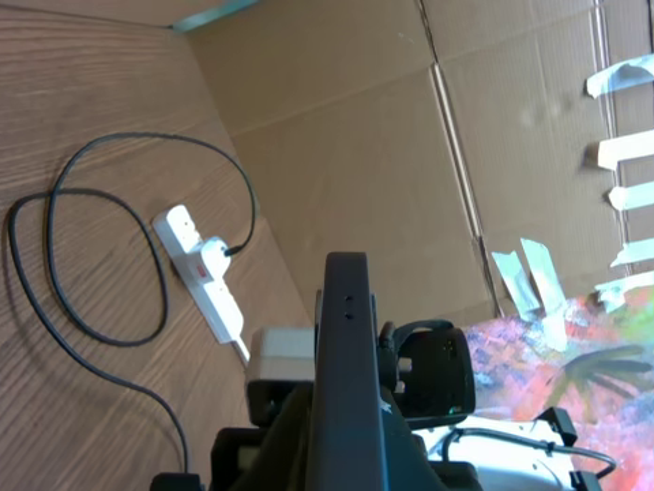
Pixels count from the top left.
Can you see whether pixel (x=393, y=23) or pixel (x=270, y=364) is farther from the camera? pixel (x=393, y=23)
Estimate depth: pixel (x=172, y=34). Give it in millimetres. approximately 811 millimetres
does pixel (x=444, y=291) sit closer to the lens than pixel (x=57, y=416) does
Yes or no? no
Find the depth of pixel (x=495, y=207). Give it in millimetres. approximately 952 millimetres
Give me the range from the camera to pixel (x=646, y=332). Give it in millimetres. approximately 1057 millimetres
